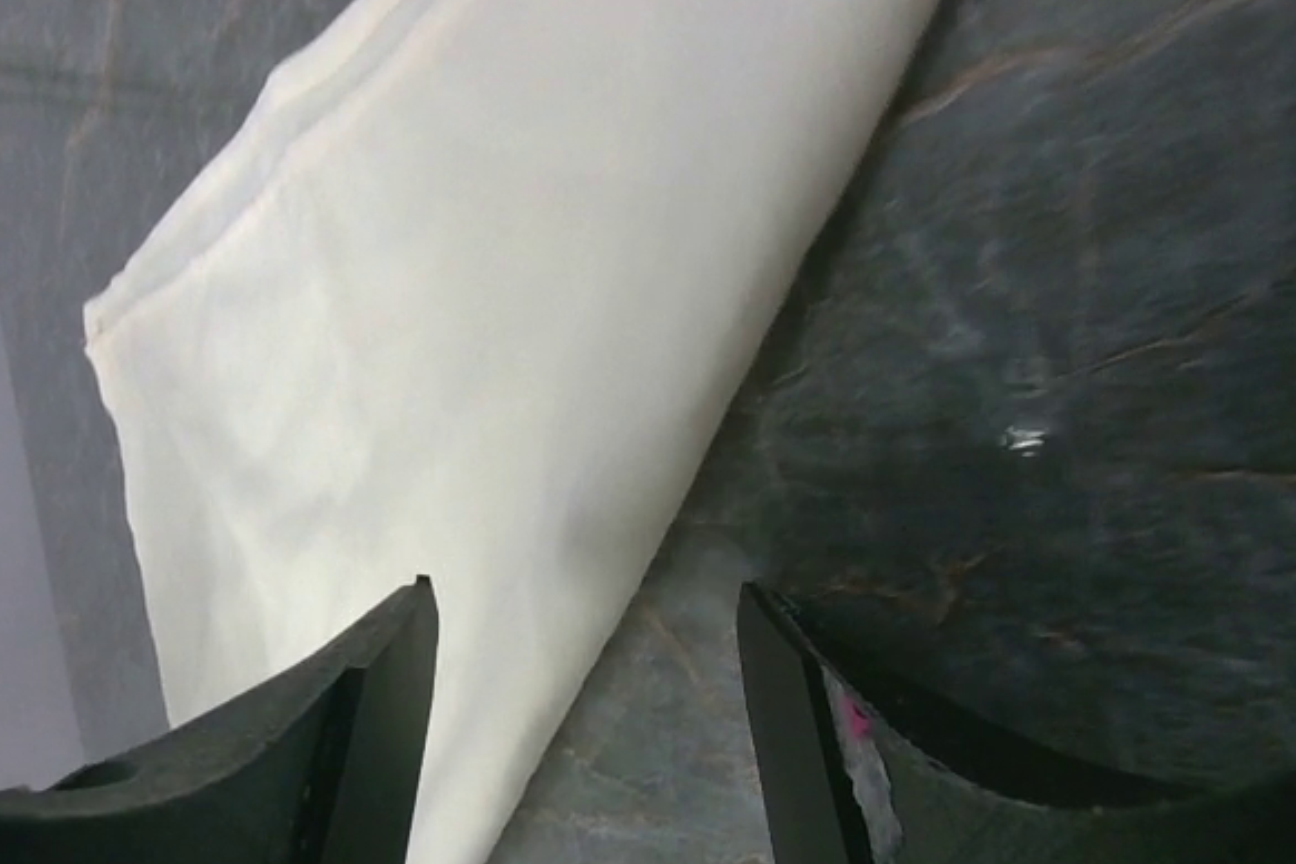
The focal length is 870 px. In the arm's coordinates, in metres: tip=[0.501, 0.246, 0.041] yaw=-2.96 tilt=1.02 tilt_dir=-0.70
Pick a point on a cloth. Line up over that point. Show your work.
Cloth: pixel (437, 332)
Spot straight below the gripper: (682, 584)
Error right in the image: about -0.074 m
Error up in the image: about 0.049 m
Image right, in the arm's axes = (cos(yaw), sin(yaw)) = (cos(-2.96), sin(-2.96)) = (-0.984, -0.181)
Image up, in the arm's axes = (-sin(yaw), cos(yaw)) = (0.181, -0.984)
Move = error right * image right + error up * image up = -0.074 * (-0.984, -0.181) + 0.049 * (0.181, -0.984) = (0.082, -0.035) m
Goal = tip + move = (0.501, 0.246) + (0.082, -0.035) = (0.583, 0.211) m
Distance to move = sqrt(0.082^2 + (-0.035)^2) = 0.089 m
Lined up already (within 0.02 m)? 0.089 >= 0.02, so no
